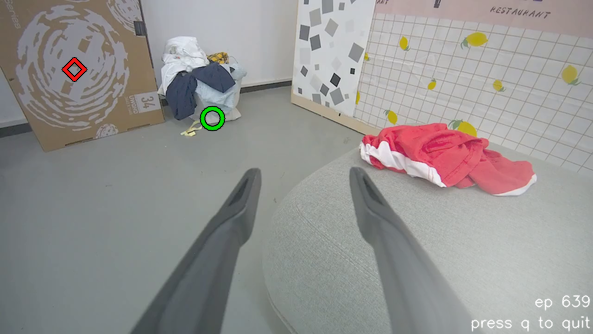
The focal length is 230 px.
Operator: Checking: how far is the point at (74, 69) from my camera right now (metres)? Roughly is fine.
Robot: 0.93 meters
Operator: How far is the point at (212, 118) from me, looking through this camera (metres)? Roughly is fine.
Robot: 1.31 meters
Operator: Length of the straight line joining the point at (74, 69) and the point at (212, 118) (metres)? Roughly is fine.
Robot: 0.62 meters
